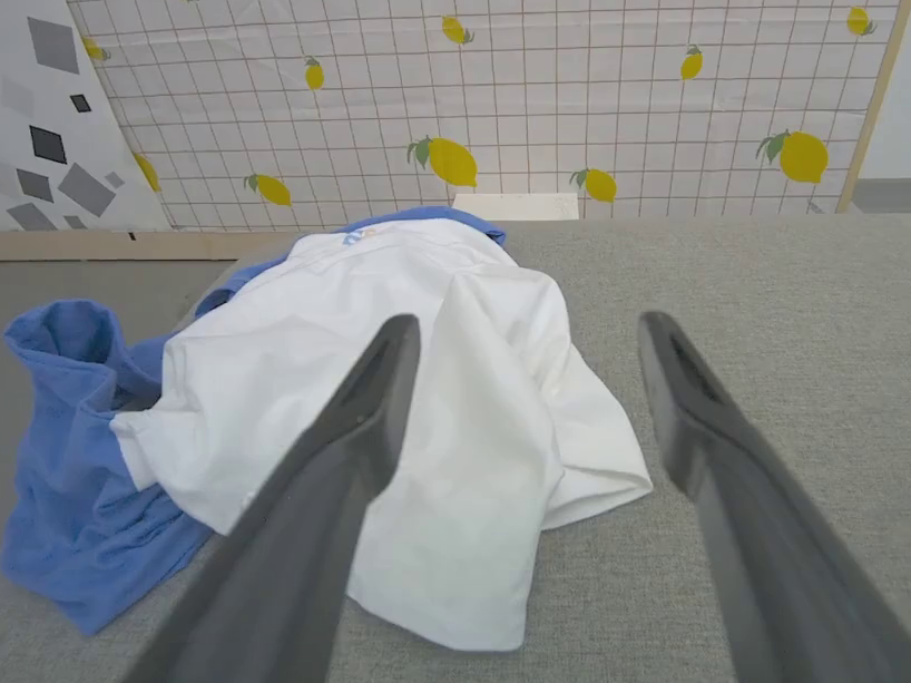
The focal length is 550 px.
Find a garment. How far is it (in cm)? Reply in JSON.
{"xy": [100, 536], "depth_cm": 24.2}
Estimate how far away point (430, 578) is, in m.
0.207
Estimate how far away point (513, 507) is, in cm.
21.0
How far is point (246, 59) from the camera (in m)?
0.872
